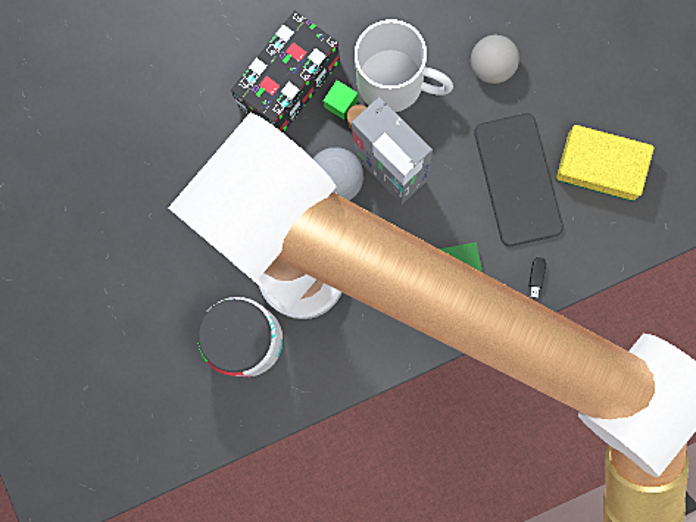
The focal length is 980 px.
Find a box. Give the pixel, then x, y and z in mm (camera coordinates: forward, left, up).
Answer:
(287, 72), at (1132, 70, 218)

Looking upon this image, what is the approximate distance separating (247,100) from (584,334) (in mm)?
542

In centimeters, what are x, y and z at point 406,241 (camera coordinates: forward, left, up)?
(67.7, -4.0, 1.3)

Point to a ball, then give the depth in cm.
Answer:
(495, 59), 114.1 cm

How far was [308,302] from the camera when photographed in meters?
1.131

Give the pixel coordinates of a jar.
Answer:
(240, 337)

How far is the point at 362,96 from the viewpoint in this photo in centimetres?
118.4

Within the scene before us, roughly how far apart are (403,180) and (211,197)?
0.448 metres

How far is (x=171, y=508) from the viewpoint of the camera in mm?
2034

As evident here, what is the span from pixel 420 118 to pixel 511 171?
12.7 centimetres

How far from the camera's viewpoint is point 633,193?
1132 millimetres

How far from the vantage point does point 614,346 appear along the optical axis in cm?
75.7

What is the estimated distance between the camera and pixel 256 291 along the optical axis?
1170 millimetres

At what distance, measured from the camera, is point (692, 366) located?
757 mm

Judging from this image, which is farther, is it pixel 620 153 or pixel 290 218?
pixel 620 153

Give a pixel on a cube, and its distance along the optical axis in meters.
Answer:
[340, 99], 1.167 meters

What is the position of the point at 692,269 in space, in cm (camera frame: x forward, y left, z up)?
(206.1, -71.1, -1.8)

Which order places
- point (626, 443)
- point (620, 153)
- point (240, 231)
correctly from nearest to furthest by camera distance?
point (240, 231) → point (626, 443) → point (620, 153)

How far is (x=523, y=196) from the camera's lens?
3.824 ft

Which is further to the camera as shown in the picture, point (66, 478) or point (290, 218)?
point (66, 478)

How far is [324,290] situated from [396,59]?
30.0 cm
